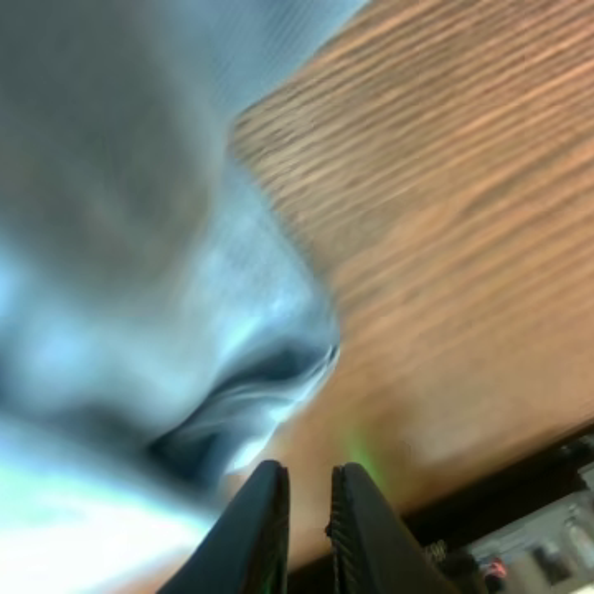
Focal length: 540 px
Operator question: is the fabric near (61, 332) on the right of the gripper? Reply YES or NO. NO
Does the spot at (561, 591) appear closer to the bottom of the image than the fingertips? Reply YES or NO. YES.
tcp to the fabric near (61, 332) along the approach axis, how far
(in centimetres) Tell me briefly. 2.9 centimeters along the approach axis.
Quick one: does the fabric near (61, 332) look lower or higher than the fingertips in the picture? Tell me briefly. The fabric near (61, 332) is higher in the picture.
